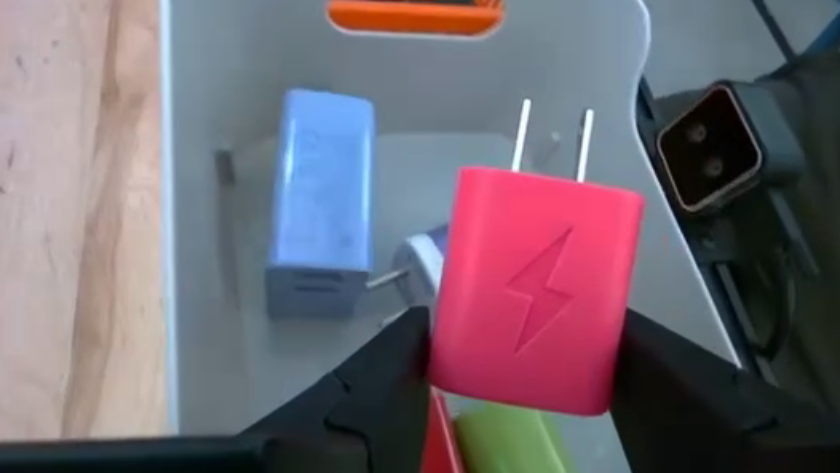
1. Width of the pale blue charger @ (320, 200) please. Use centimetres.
2.6 centimetres
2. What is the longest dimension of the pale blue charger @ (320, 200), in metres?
0.068 metres
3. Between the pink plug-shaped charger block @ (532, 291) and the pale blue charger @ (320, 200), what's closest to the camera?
The pink plug-shaped charger block
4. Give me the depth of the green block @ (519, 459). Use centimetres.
14.5 centimetres
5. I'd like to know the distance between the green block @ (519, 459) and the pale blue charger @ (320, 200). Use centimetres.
9.1 centimetres
